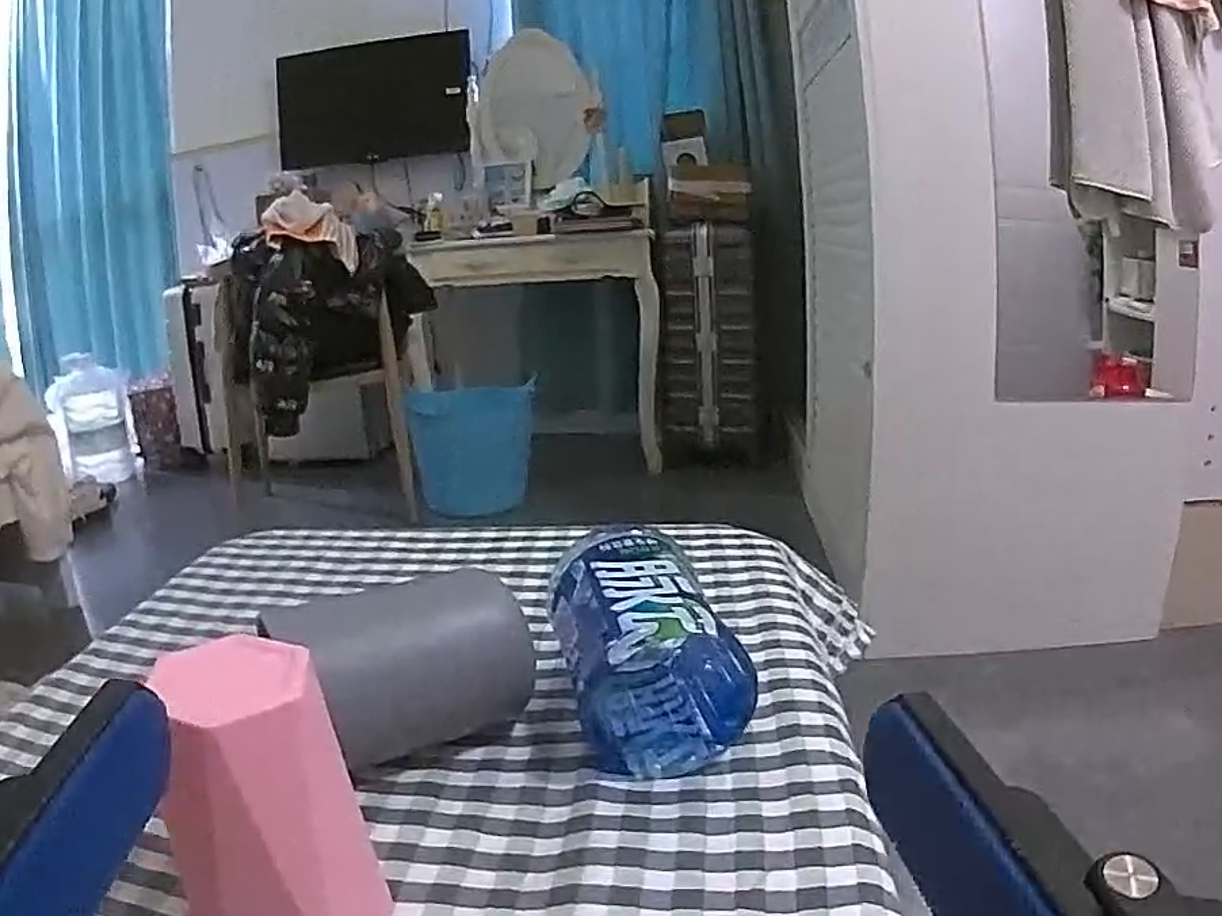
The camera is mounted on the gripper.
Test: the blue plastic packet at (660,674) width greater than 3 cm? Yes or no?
yes

